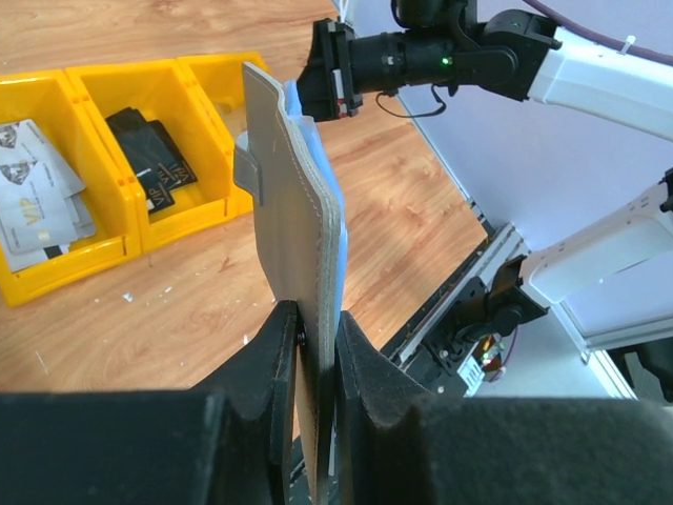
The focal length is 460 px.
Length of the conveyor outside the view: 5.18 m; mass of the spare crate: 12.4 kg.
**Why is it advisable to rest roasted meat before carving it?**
Resting allows the juices to redistribute, so the meat loses less moisture when it is carved.

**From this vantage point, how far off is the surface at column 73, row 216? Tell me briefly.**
Approximately 42.2 cm.

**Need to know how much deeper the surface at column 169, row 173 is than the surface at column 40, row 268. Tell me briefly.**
13.3 cm behind.

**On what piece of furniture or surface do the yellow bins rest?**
On a wooden tabletop

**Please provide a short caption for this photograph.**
A dark gripper holds a grey folded object above a work surface, with a robotic arm nearby.

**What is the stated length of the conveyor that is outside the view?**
5.18 m

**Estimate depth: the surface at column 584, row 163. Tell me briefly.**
Somewhere near 81.9 cm.

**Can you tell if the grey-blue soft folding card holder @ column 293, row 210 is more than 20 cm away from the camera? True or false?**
False.

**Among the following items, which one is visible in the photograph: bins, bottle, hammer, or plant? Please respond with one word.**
Bins

